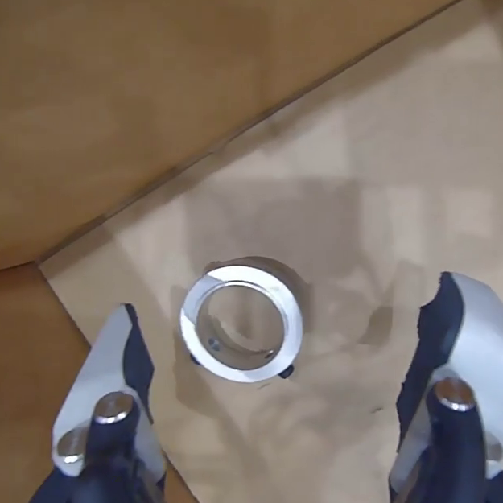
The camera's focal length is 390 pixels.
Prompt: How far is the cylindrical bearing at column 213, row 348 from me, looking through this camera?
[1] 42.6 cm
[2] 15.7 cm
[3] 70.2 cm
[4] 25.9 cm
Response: 2

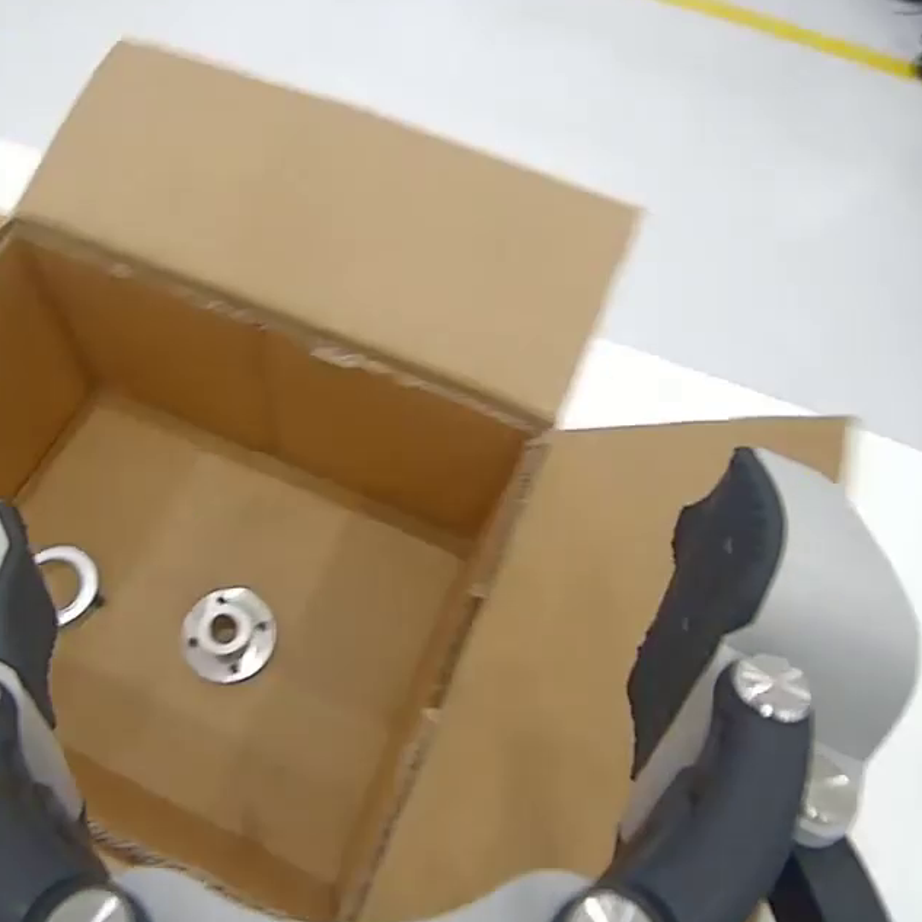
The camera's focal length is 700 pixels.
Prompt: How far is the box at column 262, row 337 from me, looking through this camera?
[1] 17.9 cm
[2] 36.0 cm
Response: 2

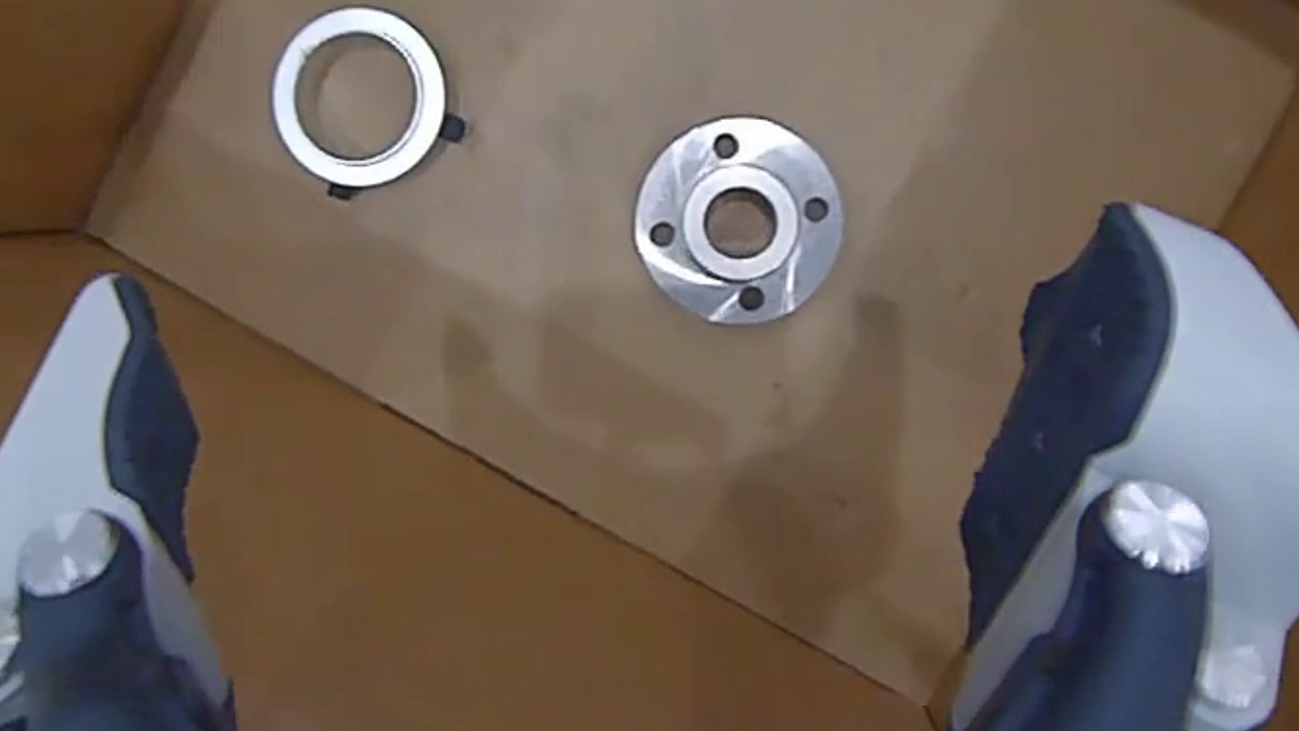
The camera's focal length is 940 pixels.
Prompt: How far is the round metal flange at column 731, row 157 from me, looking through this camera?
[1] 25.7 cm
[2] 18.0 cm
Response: 1

